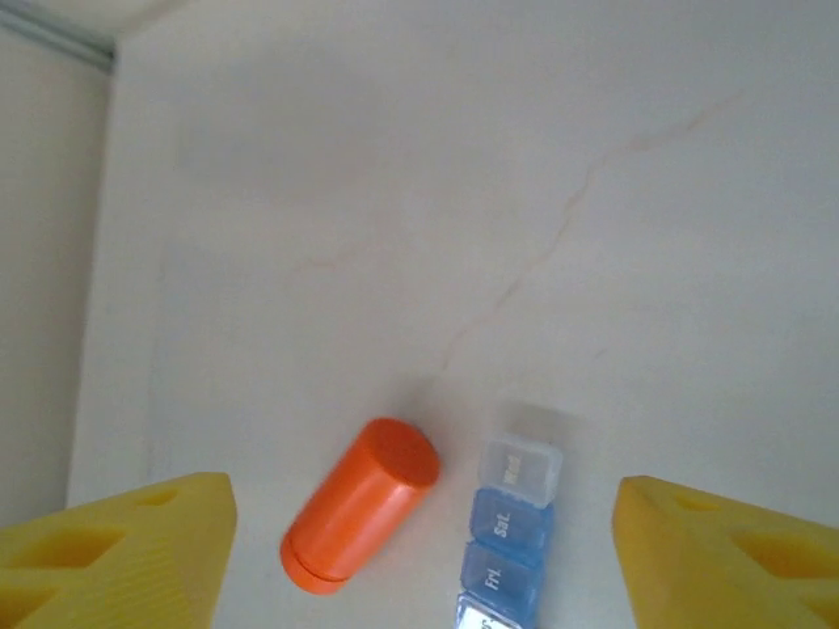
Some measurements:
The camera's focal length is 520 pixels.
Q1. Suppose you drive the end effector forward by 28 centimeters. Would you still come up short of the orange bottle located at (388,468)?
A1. No.

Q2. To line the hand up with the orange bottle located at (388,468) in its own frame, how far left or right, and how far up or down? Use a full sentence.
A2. The gripper should go 1.8 centimeters to the left and 12.8 centimeters down.

